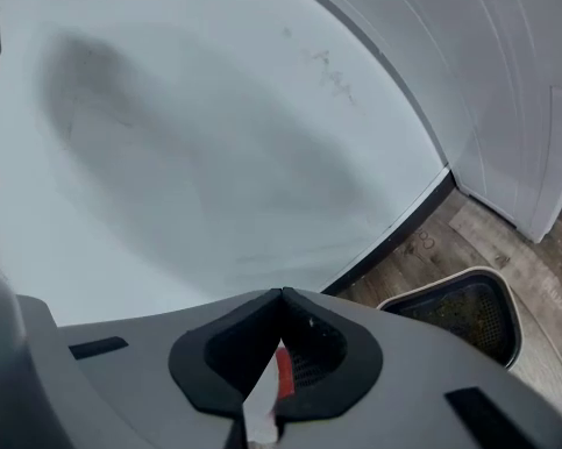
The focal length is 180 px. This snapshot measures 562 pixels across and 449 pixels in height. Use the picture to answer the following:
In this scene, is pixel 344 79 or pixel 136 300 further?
pixel 136 300

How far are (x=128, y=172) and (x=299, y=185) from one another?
0.343 metres

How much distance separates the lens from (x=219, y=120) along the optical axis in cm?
24.6

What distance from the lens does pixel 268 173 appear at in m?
0.317

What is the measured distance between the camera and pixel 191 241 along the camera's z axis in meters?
0.392

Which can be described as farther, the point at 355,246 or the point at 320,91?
the point at 355,246

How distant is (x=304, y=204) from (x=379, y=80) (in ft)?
0.911

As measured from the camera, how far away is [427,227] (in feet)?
1.393

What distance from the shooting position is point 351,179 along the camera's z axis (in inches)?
13.57

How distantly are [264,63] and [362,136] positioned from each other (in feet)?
0.700

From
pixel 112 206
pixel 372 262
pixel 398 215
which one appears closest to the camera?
pixel 112 206

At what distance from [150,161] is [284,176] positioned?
0.255 m

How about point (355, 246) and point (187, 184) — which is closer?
point (187, 184)

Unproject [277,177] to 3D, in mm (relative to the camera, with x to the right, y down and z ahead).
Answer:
(-6, -88, 323)

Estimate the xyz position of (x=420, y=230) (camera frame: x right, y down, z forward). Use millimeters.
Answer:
(405, 28, 441)

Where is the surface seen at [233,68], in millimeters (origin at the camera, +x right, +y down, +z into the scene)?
(-71, -232, 199)

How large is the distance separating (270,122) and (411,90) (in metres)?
0.258

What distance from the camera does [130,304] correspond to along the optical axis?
556 mm

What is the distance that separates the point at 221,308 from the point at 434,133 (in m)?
0.458

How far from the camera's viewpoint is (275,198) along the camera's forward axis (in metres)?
0.351

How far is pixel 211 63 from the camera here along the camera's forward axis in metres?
0.189

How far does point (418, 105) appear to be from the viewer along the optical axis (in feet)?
0.772

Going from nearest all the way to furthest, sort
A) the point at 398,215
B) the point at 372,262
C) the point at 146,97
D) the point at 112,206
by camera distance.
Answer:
the point at 146,97, the point at 112,206, the point at 398,215, the point at 372,262
